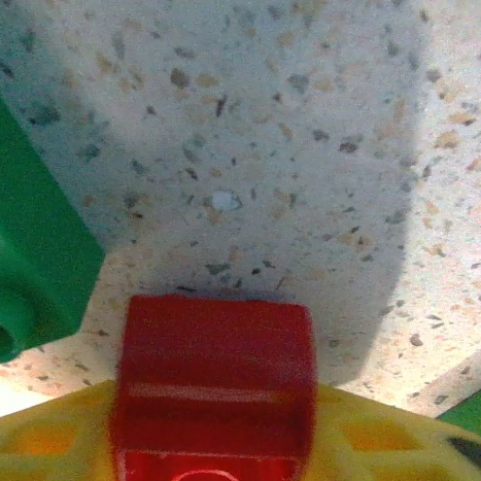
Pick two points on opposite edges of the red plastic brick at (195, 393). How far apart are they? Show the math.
Real size ≈ 3.1 cm
Edge pixels: (117, 393), (314, 393)
Size in pixels = 314 − 117 = 197 px
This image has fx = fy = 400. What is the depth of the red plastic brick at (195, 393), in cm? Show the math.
Distance from the camera = focal length × real size / size in pixels = 400 × 3.1 / 197 = 6.3 cm
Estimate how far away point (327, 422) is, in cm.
6.8
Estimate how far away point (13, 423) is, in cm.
6.9
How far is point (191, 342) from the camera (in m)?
0.062
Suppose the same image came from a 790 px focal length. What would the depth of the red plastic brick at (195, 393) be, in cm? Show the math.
Distance from the camera = focal length × real size / size in pixels = 790 × 3.1 / 197 = 12.4 cm
